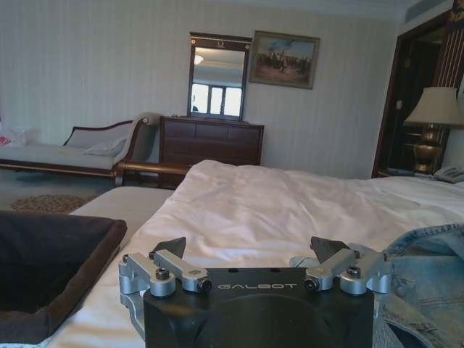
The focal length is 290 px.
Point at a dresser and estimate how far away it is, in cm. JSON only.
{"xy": [191, 141], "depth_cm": 321.0}
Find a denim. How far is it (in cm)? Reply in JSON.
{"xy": [438, 308], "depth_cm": 48.5}
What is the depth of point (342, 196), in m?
1.239
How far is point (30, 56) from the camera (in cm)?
345.7
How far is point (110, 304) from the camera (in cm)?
36.5
